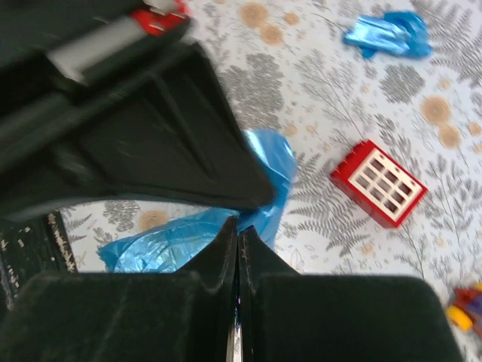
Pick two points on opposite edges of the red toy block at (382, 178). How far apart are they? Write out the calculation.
Real size: about 6.8 cm
Edge pixels: (360, 206), (396, 162)
Apparent size = sqrt((396 - 360)^2 + (206 - 162)^2) = 57 px
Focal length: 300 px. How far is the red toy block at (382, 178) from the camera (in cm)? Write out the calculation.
Depth = focal length * real size / apparent size = 300 * 6.8 / 57 = 35.8 cm
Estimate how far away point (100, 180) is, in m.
0.09
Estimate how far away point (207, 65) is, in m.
0.11
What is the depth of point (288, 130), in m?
0.40
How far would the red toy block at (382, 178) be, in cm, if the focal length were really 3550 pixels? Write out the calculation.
Depth = focal length * real size / apparent size = 3550 * 6.8 / 57 = 423.5 cm
